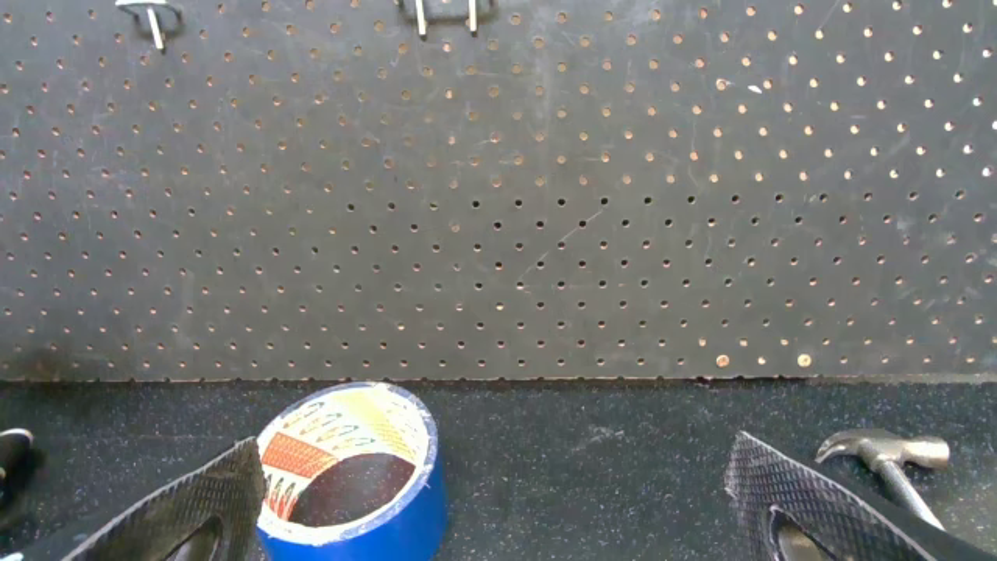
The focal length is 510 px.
1. Which direction, left or right in the image, do you nudge the hammer @ (884,451) to move it farther from the blue tape roll @ (399,532)?
right
2. Does moving the blue tape roll @ (399,532) a short way to the right in the image take it farther from the hammer @ (884,451)?
no
